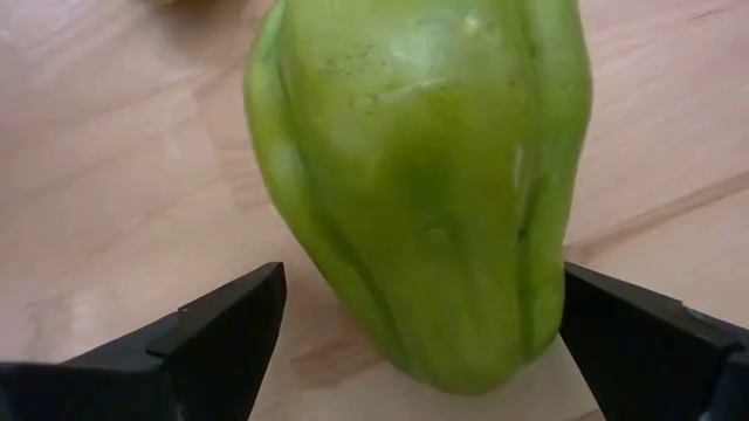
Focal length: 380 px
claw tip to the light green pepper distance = 55 mm
